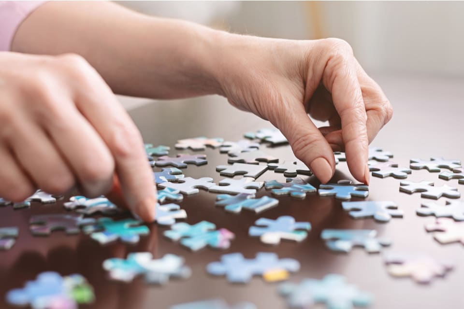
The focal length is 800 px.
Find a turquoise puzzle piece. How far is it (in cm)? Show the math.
Location: (200, 235)
Opposite edges: (164, 231), (233, 238)
Apparent size = √((233 - 164)² + (238 - 231)²) = 69 px
True size ≈ 2.6 cm
Distance = focal length × true size / apparent size = 800 × 2.6 / 69 = 30.1 cm
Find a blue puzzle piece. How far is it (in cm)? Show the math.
Location: (251, 266)
Opposite edges: (206, 269), (299, 263)
Apparent size = √((299 - 206)² + (269 - 263)²) = 93 px
True size ≈ 3.3 cm
Distance = focal length × true size / apparent size = 800 × 3.3 / 93 = 28.4 cm
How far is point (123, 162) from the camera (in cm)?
30.5
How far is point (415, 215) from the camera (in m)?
0.34
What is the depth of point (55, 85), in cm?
29.7
